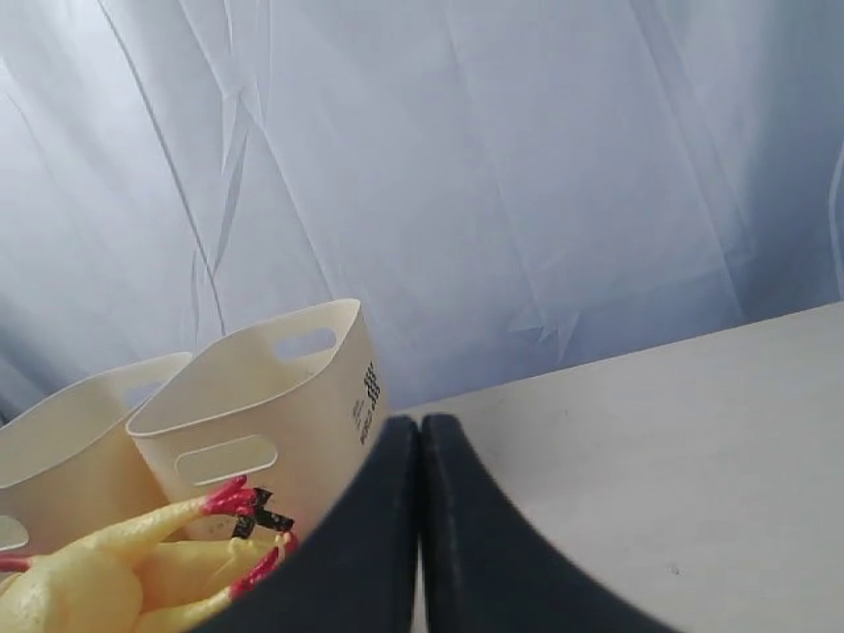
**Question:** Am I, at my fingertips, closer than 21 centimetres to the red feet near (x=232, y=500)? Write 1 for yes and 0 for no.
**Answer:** 0

